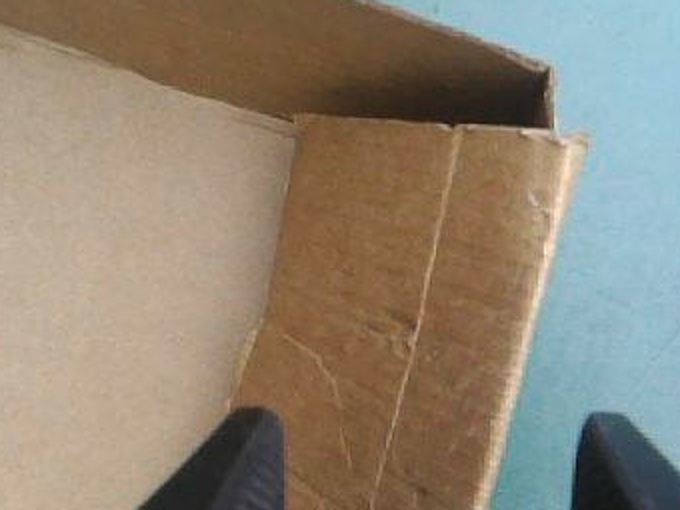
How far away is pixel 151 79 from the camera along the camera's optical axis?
28.9 centimetres

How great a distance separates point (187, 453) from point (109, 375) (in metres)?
0.031

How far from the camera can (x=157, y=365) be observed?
287 mm

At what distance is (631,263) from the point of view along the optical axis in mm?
289

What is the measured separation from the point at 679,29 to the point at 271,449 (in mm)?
227

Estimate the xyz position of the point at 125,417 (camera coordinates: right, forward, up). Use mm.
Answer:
(-60, 288, -46)

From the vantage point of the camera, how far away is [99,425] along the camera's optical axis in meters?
0.288

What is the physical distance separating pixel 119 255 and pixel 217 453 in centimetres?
19.1

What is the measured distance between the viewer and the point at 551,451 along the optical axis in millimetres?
289

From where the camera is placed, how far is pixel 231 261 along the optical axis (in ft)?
0.941

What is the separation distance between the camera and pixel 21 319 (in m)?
0.290

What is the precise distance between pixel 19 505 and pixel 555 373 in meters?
0.156

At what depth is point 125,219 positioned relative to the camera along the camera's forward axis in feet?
0.949

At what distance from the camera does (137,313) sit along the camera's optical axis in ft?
0.946

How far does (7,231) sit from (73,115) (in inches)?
1.49

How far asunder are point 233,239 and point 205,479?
190 millimetres

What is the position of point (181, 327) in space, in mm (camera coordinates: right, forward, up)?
(-45, 287, -20)

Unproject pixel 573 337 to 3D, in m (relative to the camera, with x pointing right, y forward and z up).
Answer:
(0.069, 0.289, -0.024)
